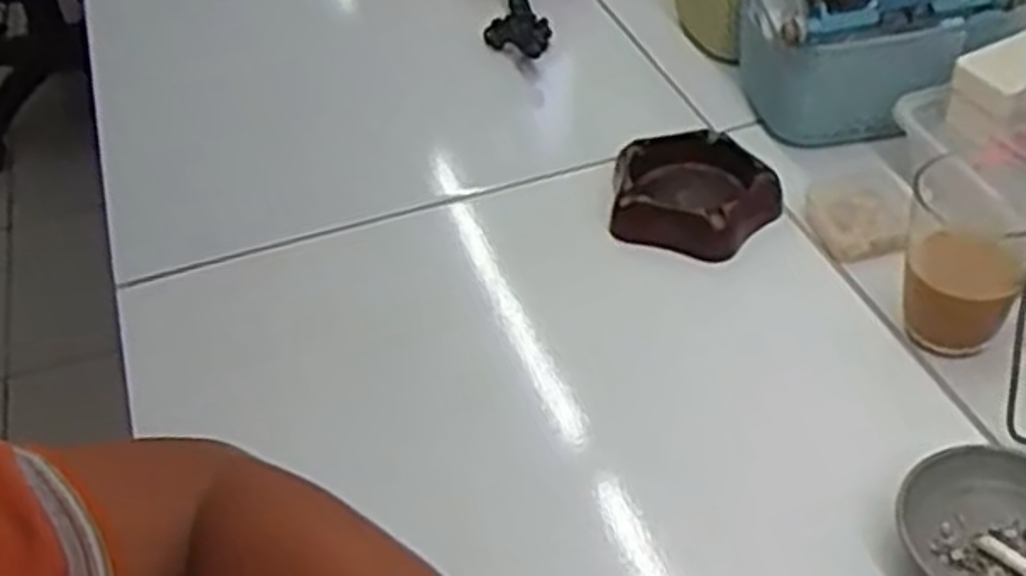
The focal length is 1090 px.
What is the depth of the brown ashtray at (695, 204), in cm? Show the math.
Edge pixels: (613, 199), (783, 201)
Actual size ≈ 10.5 cm
Size in the image = √((783 − 613)² + (201 − 199)²) = 170 px
Distance from the camera = focal length × actual size / size in the image = 1090 × 10.5 / 170 = 67.3 cm
